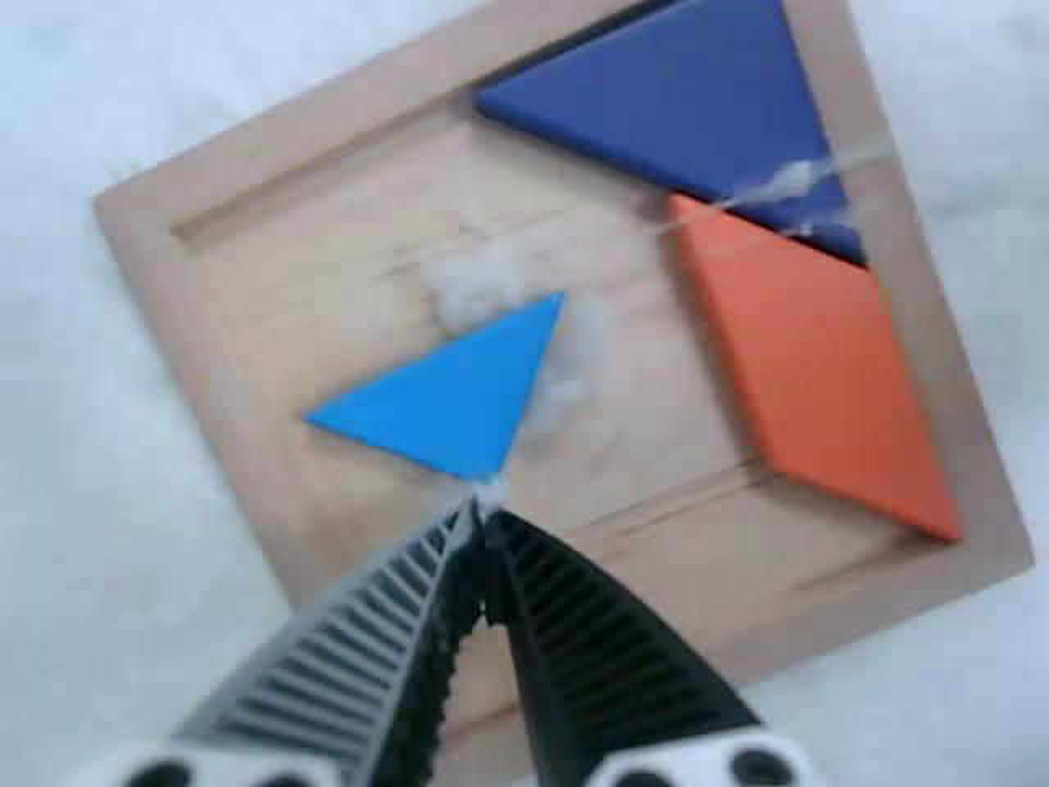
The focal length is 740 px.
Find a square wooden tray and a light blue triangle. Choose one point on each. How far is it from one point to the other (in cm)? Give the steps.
Square wooden tray: pixel (158, 212), depth ≈ 12.0 cm
Light blue triangle: pixel (451, 395), depth ≈ 12.6 cm
Gap across the image ≈ 5.5 cm
Depth gap = 12.6 − 12.0 = 0.6 cm
Distance = √(gap across the image² + depth gap²) = √(5.5² + 0.6²) = 5.5 cm
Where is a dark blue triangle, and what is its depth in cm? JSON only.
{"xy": [681, 90], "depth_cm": 11.5}
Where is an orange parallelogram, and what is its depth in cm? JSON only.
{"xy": [812, 369], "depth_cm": 11.9}
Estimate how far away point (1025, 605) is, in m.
0.132
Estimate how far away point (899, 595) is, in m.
0.128
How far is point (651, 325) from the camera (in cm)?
12.6
